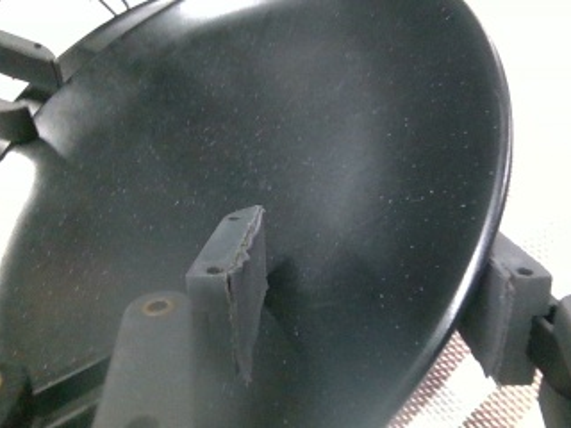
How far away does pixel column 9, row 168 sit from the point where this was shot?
19.9 centimeters
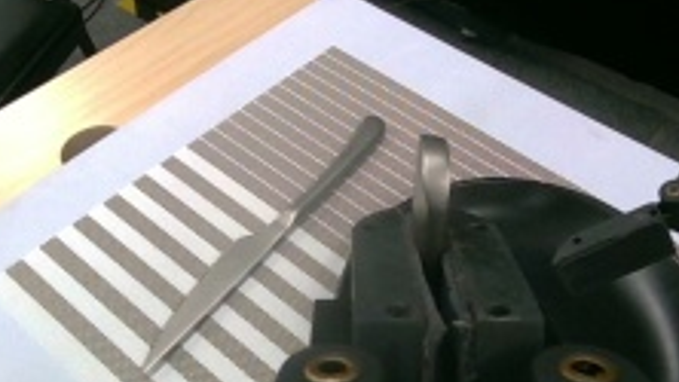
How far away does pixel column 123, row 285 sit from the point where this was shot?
37.7 centimeters
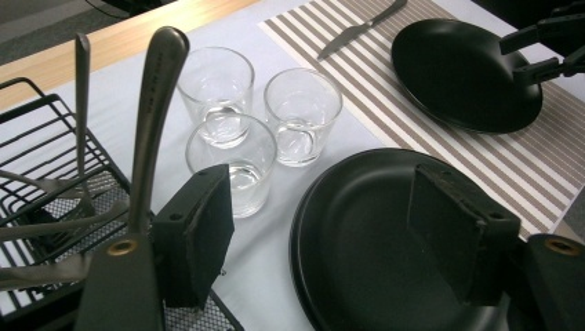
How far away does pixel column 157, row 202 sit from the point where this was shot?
30.2 centimeters
